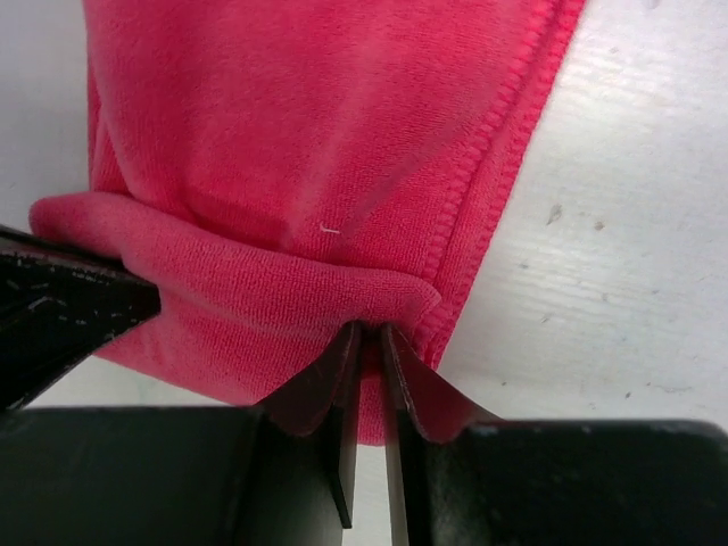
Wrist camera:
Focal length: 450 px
Query: Quick one: fingertip distance to the pink towel located at <304, 162> (metres)? No need to be exact.
Result: I'd put it at 0.06 meters.
